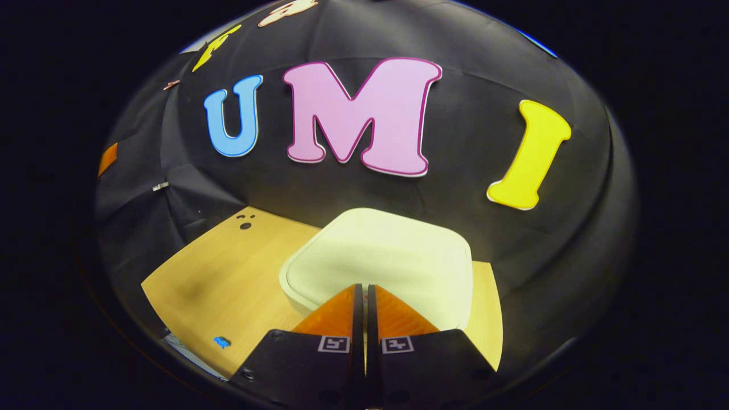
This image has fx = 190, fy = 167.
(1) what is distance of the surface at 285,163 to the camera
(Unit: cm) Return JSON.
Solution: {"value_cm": 46.4}
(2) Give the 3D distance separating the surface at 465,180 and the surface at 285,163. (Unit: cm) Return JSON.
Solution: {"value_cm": 46.2}
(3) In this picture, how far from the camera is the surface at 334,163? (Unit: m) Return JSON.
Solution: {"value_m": 0.416}
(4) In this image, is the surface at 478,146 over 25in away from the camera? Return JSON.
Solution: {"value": false}
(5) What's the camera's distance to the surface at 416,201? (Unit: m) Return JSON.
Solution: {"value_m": 0.424}
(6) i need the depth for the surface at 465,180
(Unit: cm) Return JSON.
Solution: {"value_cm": 34.8}
